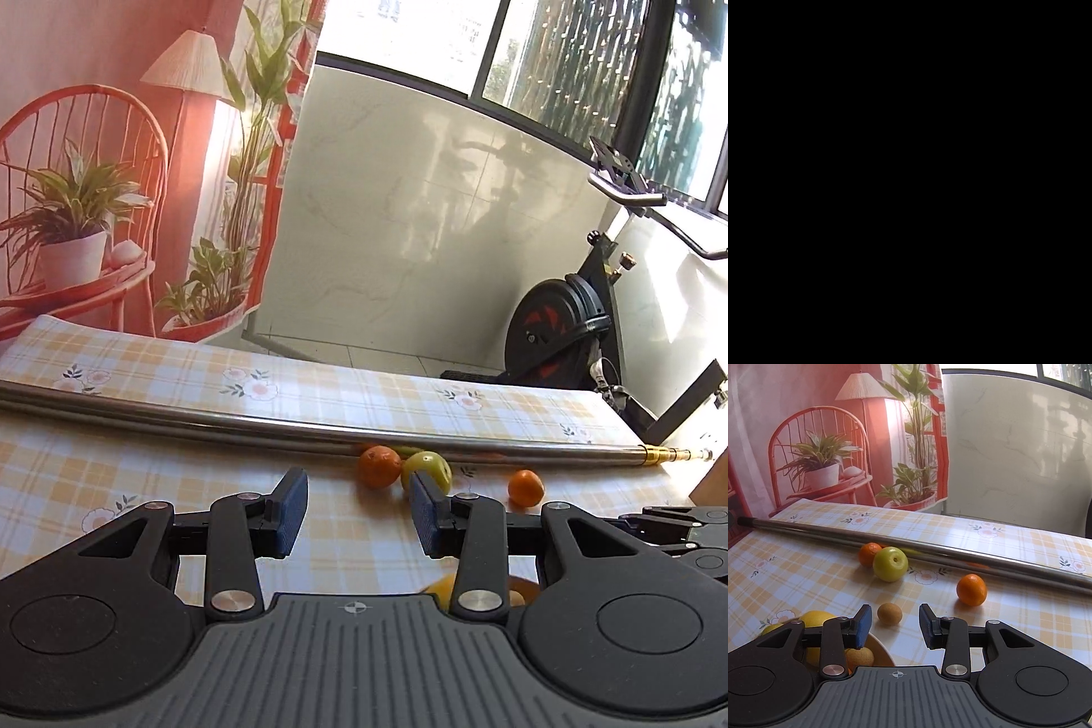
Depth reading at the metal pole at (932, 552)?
11.8 inches
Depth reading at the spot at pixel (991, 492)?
49.9 inches
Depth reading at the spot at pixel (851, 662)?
6.4 inches
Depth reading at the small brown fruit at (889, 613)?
8.7 inches
